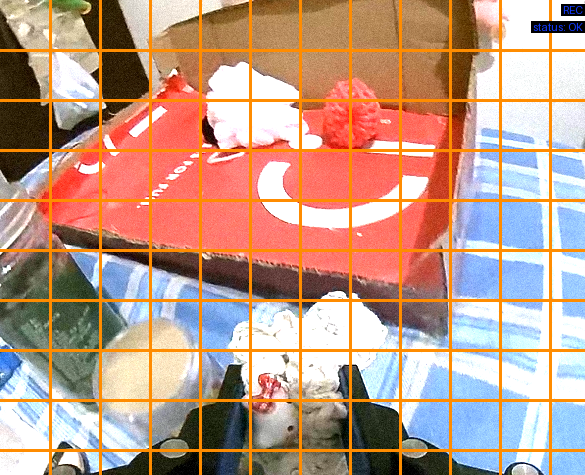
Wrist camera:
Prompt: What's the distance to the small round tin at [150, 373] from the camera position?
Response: About 10.5 cm

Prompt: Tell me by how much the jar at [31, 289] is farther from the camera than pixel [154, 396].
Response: About 3.5 cm

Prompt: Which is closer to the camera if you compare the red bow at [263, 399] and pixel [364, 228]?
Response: The red bow at [263, 399]

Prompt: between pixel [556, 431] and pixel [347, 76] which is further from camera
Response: Pixel [347, 76]

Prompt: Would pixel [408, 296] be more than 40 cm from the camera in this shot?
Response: No

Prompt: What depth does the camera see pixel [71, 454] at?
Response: About 15.1 cm

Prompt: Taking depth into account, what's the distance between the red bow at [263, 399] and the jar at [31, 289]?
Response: About 11.4 cm

